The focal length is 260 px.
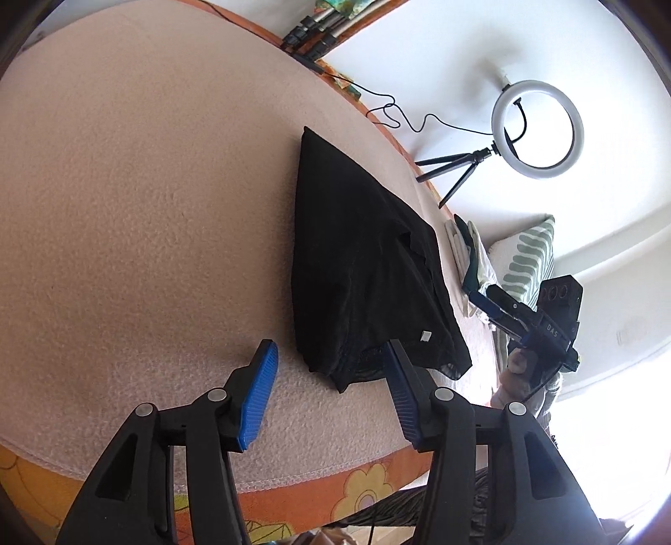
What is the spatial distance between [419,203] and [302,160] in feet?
0.971

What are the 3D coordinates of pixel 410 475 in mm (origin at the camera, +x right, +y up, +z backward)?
(68, -166, -164)

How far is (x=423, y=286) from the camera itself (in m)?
0.219

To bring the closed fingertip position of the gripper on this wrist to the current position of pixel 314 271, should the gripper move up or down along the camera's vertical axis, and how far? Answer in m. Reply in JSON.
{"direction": "up", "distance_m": 0.039}

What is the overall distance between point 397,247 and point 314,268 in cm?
9.5

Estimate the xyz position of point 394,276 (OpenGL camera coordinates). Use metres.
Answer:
(0.048, 0.002, -0.192)

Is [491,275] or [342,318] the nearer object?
[342,318]

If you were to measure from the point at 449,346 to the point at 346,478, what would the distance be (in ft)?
0.479

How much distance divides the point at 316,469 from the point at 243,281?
10.7 centimetres

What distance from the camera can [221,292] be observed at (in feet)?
0.362

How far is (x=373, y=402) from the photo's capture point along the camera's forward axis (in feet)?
0.526

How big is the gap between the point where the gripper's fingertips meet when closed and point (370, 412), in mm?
66

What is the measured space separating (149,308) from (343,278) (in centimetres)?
9.7

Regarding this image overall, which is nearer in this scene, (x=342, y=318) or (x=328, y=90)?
(x=342, y=318)

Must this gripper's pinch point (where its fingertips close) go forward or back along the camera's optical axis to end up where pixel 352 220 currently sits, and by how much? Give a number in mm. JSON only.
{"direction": "forward", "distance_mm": 43}

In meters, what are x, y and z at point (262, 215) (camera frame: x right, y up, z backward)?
(-0.040, 0.037, -0.144)

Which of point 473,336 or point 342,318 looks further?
point 473,336

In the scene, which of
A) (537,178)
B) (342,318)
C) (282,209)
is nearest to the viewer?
(342,318)

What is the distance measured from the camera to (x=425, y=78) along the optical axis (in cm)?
37.5

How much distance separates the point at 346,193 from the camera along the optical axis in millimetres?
181

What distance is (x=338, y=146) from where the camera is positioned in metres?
0.256

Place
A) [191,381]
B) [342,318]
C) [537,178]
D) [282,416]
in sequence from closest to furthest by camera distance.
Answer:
1. [191,381]
2. [282,416]
3. [342,318]
4. [537,178]

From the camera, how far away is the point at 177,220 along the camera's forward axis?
0.103 metres

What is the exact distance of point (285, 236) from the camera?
0.152 meters

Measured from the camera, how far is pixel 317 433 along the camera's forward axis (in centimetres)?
12.0

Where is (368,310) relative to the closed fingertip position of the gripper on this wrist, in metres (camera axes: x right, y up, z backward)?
(0.024, 0.014, -0.033)

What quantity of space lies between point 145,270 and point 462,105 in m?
0.616
